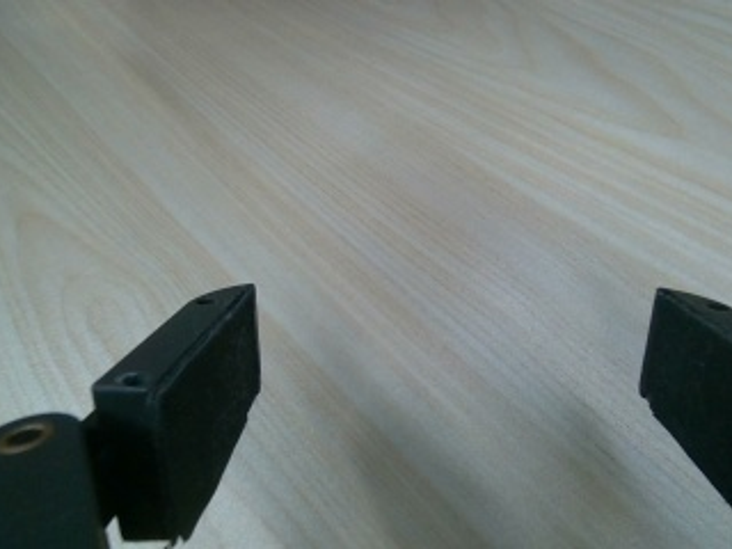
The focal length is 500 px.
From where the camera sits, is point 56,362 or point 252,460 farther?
point 56,362

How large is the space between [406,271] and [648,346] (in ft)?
0.229

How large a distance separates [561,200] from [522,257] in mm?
24

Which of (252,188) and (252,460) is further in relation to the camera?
(252,188)

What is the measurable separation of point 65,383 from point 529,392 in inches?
5.00

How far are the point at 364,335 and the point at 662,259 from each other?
0.280 ft

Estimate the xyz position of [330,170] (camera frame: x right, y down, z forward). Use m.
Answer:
(-0.011, -0.035, 0.167)

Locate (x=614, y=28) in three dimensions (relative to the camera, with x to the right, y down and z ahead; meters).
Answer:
(0.094, -0.093, 0.181)

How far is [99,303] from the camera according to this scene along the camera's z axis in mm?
156

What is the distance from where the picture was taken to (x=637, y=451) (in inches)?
4.37

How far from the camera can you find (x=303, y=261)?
15.1cm

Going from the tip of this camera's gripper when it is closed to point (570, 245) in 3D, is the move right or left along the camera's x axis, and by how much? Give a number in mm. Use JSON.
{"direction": "right", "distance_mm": 42}

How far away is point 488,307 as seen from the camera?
0.441 ft

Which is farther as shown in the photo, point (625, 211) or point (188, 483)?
point (625, 211)

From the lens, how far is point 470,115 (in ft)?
0.558

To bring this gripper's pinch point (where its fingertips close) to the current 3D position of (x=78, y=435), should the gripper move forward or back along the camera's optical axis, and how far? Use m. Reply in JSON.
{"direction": "back", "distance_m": 0.050}

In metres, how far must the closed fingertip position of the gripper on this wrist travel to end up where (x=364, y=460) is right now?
0.043

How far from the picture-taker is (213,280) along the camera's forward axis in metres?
0.154

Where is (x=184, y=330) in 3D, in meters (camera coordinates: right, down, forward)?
(-0.027, 0.008, 0.077)

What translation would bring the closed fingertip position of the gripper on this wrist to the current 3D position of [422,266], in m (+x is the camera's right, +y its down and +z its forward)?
(-0.001, -0.009, 0.033)

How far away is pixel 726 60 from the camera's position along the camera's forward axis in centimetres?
16.4

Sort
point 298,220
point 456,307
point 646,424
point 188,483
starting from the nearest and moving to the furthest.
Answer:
point 188,483, point 646,424, point 456,307, point 298,220

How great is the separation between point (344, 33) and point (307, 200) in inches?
3.32

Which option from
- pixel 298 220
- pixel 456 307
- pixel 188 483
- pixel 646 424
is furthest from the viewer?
pixel 298 220

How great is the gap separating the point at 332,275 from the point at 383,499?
6.3 cm

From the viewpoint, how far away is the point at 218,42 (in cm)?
21.1

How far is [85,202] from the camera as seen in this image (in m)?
0.178
